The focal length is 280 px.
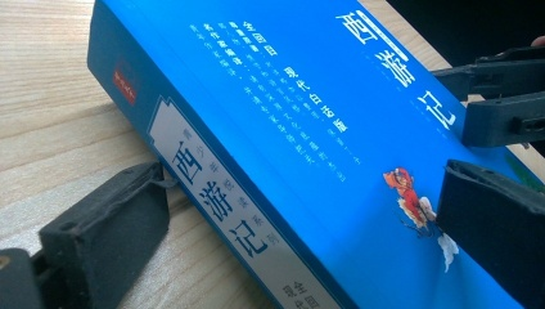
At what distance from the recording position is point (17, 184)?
0.083 m

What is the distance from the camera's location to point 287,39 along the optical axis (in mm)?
101

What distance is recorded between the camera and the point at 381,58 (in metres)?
0.152

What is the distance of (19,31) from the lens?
10.9 cm

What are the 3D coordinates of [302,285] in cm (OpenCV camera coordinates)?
(0.7, 3.1, 6.6)

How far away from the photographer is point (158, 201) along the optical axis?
8.0cm

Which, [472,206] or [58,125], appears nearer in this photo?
[472,206]

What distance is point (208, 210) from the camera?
3.20 inches

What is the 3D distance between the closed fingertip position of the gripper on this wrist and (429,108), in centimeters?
8.8

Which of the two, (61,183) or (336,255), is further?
(61,183)

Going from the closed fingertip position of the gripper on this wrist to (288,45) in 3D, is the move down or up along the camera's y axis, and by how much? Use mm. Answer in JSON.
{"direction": "up", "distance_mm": 46}

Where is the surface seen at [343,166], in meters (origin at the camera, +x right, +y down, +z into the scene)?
(0.020, 0.003, 0.079)

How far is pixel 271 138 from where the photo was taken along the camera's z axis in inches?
2.77

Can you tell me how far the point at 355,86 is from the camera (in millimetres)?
109

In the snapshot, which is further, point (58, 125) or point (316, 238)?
point (58, 125)

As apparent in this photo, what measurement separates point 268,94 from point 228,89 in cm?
1.2

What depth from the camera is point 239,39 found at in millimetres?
85

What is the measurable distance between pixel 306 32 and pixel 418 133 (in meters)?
0.067

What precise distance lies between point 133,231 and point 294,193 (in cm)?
4.1

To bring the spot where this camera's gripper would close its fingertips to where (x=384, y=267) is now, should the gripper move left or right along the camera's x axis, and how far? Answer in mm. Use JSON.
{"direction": "right", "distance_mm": 18}

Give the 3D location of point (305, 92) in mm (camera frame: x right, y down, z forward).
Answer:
(10, -20, 89)

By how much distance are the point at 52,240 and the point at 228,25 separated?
0.071m

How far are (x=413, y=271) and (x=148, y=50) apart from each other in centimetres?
8.5

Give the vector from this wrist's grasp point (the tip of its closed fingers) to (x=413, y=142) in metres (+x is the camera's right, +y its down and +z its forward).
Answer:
(0.051, -0.013, 0.006)

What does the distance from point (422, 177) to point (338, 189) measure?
0.169ft
